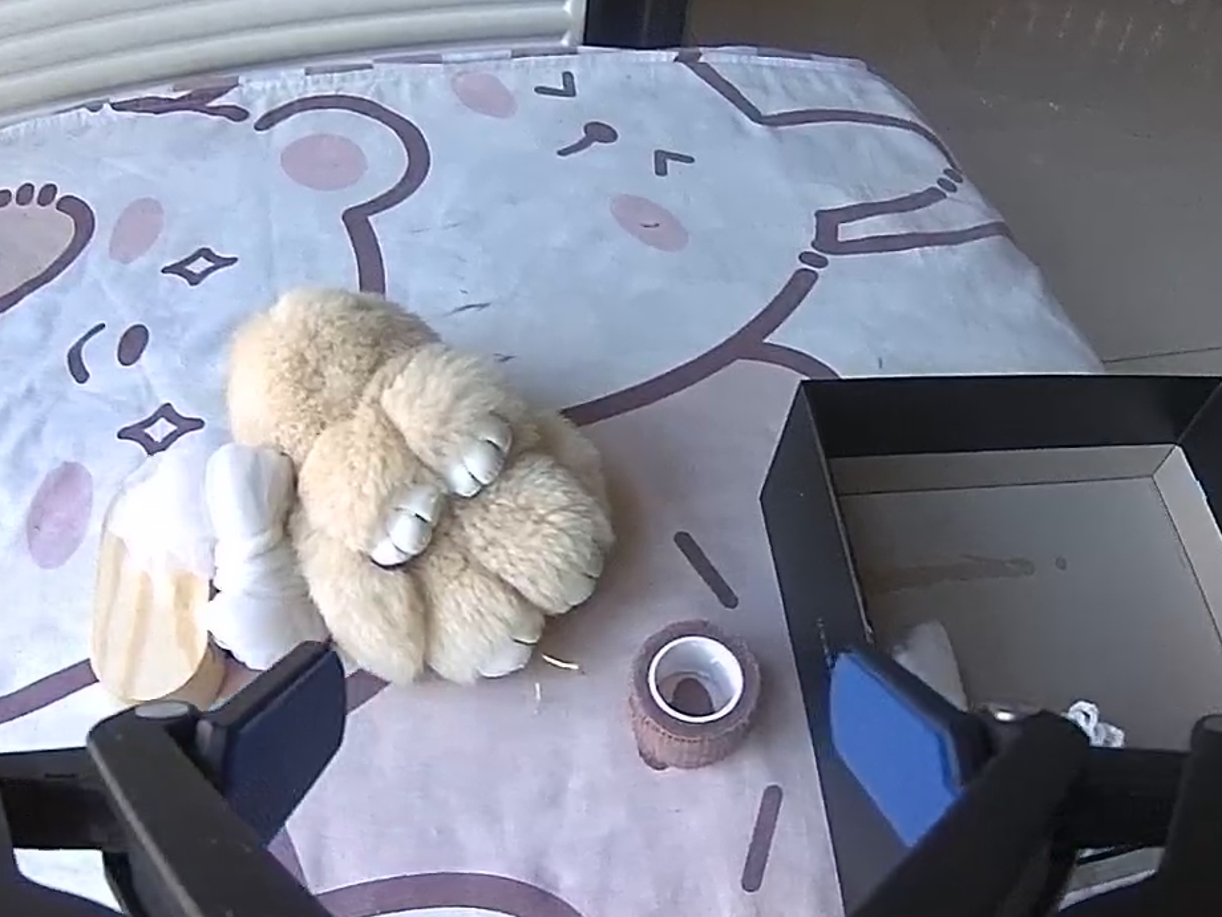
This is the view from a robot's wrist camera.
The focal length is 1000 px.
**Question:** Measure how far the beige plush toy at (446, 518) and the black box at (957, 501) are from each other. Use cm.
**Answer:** 21

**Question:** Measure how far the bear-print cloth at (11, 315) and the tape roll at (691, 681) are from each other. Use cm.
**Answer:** 36

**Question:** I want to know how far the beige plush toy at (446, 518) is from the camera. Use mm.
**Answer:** 312

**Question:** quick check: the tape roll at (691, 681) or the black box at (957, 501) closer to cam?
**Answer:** tape roll

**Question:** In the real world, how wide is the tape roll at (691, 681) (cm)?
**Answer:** 4

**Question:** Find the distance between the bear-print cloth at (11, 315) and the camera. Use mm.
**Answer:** 425

